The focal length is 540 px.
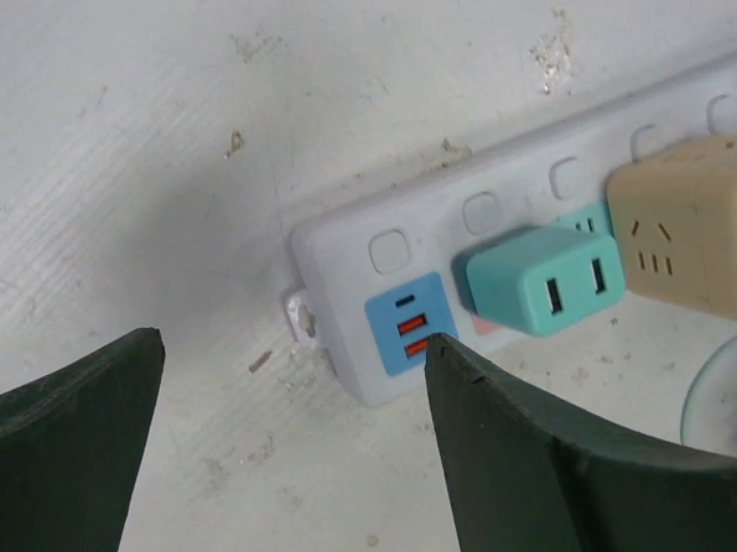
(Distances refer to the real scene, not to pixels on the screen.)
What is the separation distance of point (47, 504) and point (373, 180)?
0.592ft

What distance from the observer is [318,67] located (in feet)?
0.72

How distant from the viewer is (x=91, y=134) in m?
0.19

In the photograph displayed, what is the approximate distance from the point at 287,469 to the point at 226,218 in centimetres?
11.7

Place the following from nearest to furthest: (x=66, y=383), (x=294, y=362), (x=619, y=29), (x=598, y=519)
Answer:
(x=598, y=519) → (x=66, y=383) → (x=294, y=362) → (x=619, y=29)

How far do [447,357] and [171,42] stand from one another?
0.523 feet

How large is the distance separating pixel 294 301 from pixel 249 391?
0.04 meters

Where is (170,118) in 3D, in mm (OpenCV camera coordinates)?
(-77, -62, 202)

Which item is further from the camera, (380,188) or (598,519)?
(380,188)

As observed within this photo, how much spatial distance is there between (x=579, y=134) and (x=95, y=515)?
219 millimetres

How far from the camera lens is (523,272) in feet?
0.59

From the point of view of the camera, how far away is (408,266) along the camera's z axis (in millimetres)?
213

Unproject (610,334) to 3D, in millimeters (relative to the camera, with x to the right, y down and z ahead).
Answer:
(125, 31, 293)

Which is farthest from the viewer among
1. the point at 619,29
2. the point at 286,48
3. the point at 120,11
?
the point at 619,29

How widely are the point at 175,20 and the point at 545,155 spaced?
15.6 cm

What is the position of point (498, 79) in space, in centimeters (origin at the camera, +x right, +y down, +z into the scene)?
(5.8, -8.8, 24.8)

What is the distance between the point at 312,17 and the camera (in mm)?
215

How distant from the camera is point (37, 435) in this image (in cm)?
7.8

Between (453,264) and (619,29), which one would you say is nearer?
(453,264)

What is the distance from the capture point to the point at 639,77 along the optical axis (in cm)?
27.4

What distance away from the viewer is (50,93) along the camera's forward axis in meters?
0.19

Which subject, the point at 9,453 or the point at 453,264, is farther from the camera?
the point at 453,264

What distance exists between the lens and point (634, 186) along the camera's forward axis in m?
0.22
